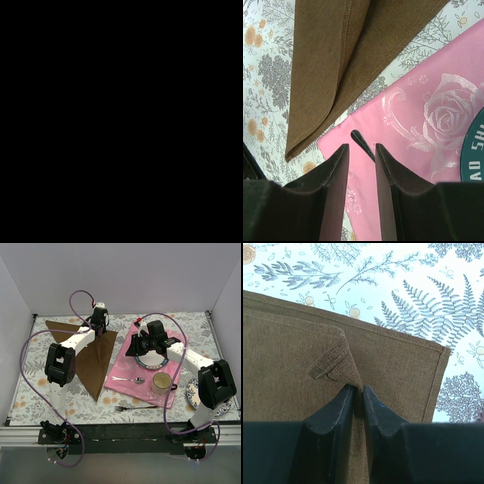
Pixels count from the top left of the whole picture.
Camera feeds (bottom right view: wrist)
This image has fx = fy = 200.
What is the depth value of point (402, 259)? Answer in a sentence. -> The estimated depth of point (402, 259) from the camera is 24.1 cm.
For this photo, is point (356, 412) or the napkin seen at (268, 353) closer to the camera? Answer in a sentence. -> Looking at point (356, 412) and the napkin seen at (268, 353), what sits nearer the lens is point (356, 412).
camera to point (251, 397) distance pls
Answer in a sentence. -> In this image, the depth of point (251, 397) is roughly 22.0 cm.
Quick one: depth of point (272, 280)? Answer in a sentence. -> Along the camera's viewing axis, point (272, 280) is 24.3 cm out.
